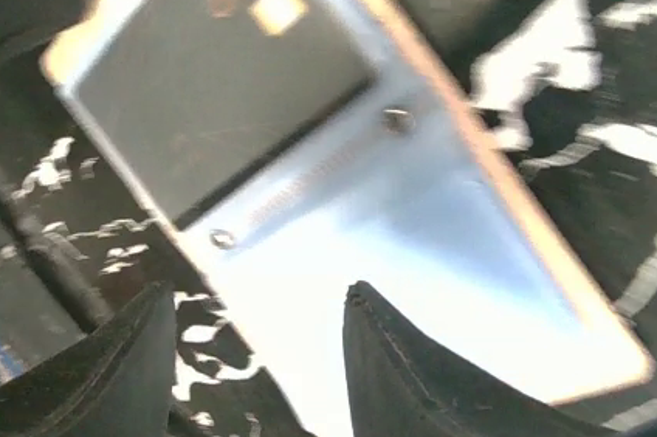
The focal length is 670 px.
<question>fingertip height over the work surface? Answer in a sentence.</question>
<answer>The fingertips are 44 mm off the work surface.</answer>
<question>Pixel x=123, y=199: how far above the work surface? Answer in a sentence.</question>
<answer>Pixel x=123, y=199 is 0 mm above the work surface.</answer>
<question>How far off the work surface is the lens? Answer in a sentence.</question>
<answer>The camera is 146 mm above the work surface.</answer>
